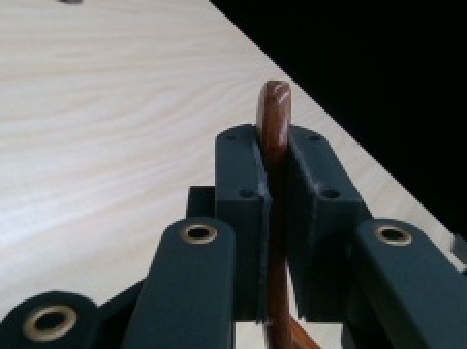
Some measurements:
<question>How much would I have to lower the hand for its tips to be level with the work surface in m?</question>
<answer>0.140 meters</answer>
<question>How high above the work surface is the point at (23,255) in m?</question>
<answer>0.000 meters</answer>
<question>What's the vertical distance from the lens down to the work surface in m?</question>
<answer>0.197 meters</answer>
